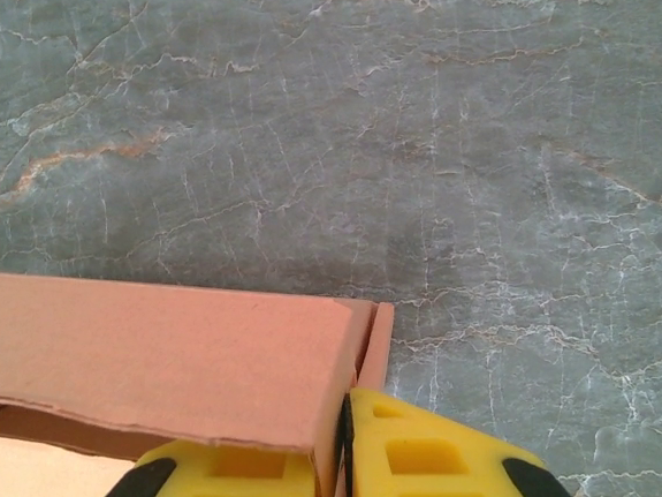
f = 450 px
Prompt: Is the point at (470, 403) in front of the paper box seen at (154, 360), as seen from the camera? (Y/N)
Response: N

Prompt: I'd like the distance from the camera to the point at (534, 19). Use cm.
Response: 18.6 cm

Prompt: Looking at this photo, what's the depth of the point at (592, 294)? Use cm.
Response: 18.2 cm

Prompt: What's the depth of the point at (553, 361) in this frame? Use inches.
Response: 7.3 in

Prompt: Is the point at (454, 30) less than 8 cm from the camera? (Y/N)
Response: N

